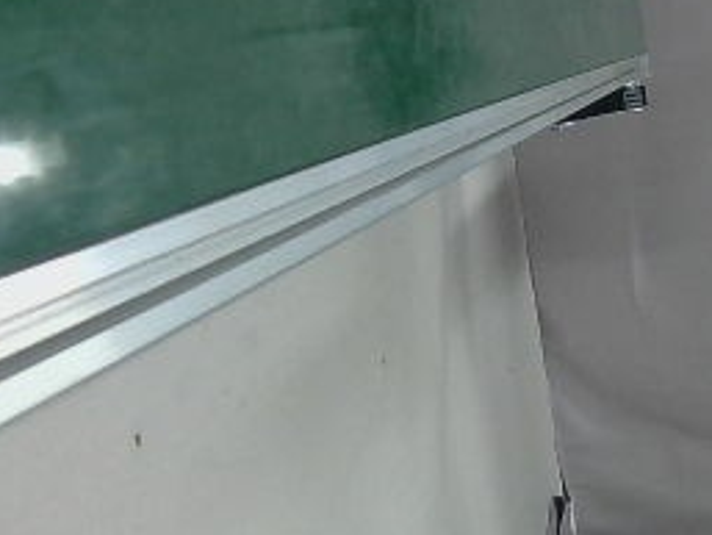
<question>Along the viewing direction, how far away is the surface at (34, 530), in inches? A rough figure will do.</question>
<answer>About 21 inches</answer>
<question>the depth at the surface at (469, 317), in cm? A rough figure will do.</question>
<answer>About 123 centimetres</answer>
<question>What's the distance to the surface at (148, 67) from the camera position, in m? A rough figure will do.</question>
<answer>About 0.23 metres</answer>
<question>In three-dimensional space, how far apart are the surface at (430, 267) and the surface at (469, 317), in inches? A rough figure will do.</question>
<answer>About 5 inches</answer>
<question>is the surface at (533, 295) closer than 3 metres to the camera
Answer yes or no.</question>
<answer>Yes</answer>
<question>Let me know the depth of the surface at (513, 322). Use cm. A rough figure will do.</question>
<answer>About 143 centimetres</answer>
